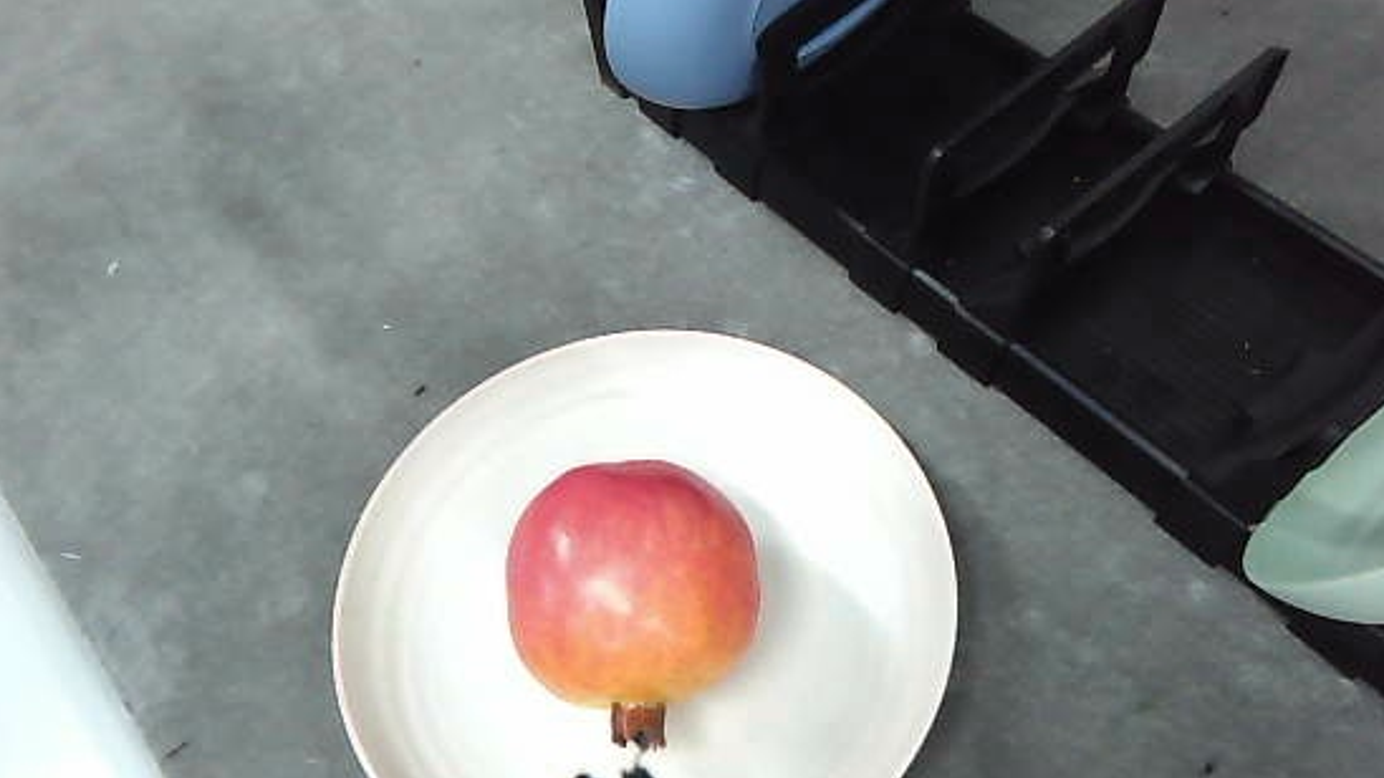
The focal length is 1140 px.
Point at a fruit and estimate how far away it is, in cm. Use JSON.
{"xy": [632, 577], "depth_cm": 31.5}
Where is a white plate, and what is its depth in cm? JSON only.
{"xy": [779, 761], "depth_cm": 35.8}
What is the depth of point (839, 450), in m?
0.39
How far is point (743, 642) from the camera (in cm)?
34.3
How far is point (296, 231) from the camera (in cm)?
49.8
